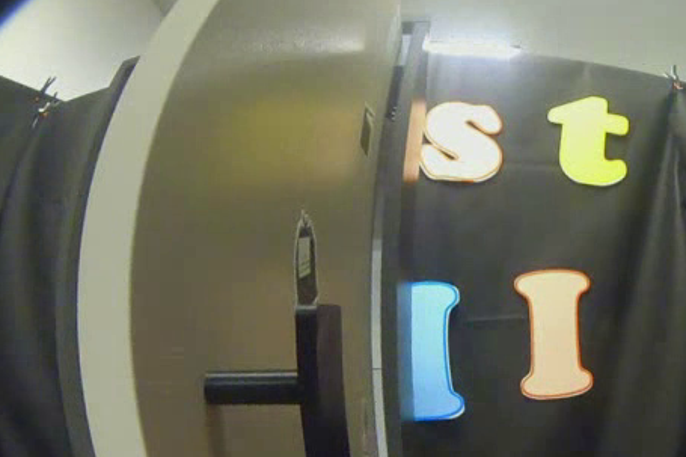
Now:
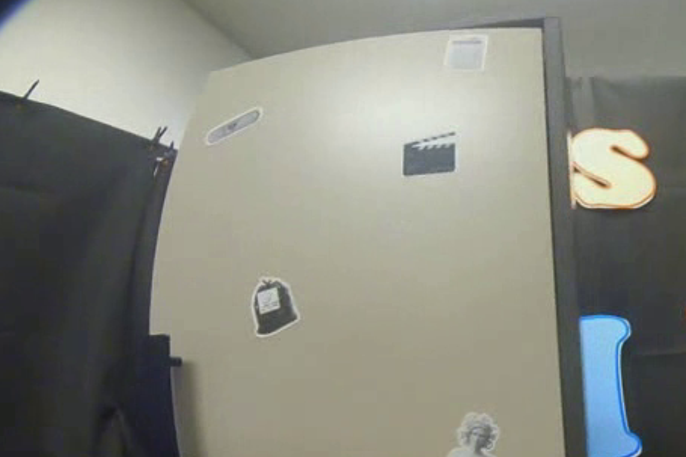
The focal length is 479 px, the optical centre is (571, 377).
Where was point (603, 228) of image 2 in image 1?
[444, 198]
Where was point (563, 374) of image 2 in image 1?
[379, 364]
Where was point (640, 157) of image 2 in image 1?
[492, 133]
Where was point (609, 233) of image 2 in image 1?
[450, 203]
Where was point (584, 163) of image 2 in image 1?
[436, 135]
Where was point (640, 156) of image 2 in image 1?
[492, 131]
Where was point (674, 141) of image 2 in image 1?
[529, 119]
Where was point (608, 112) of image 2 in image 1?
[470, 86]
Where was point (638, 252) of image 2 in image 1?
[475, 223]
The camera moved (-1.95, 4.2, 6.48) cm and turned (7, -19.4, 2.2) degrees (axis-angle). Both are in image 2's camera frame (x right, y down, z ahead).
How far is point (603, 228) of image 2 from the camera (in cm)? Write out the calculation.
Match in image 1: (444, 198)
Lens distortion: too large to triangulate
Estimated depth ≈ 88.5 cm
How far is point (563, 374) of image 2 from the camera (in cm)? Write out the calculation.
Match in image 1: (379, 364)
Lens distortion: too large to triangulate
Estimated depth ≈ 34.9 cm
